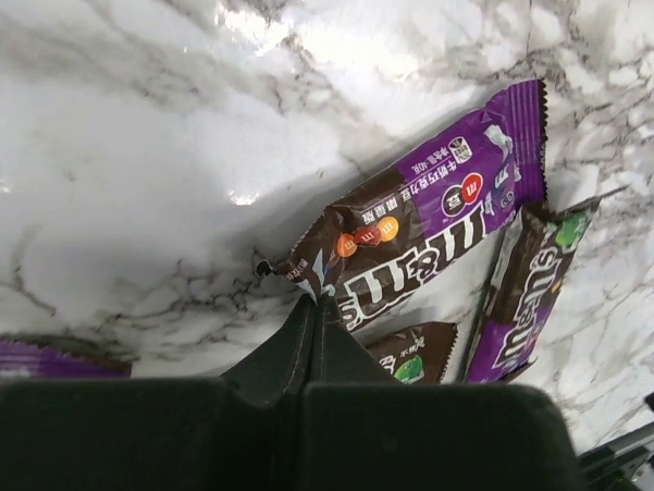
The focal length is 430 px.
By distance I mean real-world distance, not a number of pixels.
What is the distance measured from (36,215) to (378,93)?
106 millimetres

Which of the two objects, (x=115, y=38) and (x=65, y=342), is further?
(x=65, y=342)

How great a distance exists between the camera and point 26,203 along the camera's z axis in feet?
0.355

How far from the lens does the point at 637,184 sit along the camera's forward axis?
249 mm

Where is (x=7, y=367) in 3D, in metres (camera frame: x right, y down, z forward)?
(-0.086, 0.033, 0.115)

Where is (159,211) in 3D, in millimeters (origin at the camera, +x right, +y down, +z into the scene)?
(-49, -10, 125)

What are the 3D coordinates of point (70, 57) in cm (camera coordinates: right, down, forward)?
(-6.0, -4.4, 10.0)

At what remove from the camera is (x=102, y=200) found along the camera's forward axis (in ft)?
0.381

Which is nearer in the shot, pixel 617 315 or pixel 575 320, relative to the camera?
pixel 575 320

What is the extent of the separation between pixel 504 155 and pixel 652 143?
143mm

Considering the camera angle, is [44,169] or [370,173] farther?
[370,173]

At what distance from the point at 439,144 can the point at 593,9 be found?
94 millimetres

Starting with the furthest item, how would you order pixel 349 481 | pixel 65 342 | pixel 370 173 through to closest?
pixel 370 173 > pixel 65 342 > pixel 349 481

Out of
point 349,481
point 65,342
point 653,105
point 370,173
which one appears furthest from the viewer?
point 653,105

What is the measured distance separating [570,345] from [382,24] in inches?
10.65

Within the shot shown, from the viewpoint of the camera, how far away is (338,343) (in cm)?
9.7

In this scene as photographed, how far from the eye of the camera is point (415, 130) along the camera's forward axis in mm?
155

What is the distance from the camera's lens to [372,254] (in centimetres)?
14.9

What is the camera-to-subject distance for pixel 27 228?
0.111 m

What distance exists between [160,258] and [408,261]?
0.277ft

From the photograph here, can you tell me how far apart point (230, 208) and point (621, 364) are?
39.4 cm

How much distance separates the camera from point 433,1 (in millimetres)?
138

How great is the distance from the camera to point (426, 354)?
0.197m
